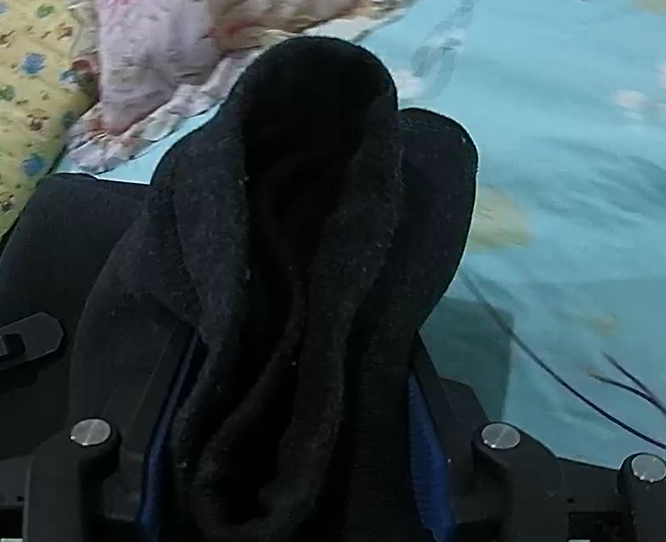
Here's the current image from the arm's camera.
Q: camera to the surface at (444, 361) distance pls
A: roughly 197 mm
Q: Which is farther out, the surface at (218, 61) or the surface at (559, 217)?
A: the surface at (218, 61)
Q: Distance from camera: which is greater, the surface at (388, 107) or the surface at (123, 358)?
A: the surface at (123, 358)
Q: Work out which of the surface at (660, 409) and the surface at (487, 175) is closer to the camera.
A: the surface at (660, 409)
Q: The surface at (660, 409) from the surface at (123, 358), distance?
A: roughly 162 mm
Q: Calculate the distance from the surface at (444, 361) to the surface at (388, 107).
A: roughly 121 mm
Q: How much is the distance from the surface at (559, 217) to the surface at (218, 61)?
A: roughly 381 mm
